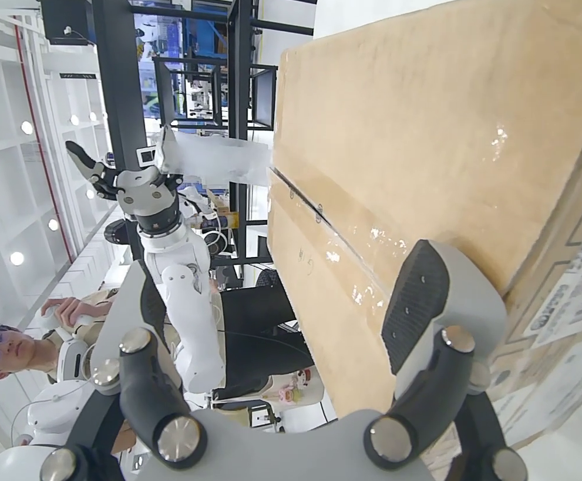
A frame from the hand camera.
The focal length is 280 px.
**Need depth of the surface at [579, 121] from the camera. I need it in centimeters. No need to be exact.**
~6 cm

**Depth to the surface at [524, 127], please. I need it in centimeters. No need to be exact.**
~8 cm

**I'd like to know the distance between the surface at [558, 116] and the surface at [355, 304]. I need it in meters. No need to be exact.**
~0.13 m

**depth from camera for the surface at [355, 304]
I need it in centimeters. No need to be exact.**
~17 cm

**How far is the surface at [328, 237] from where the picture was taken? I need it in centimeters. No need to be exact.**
~21 cm

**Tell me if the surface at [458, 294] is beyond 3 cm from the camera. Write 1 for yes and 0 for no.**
1

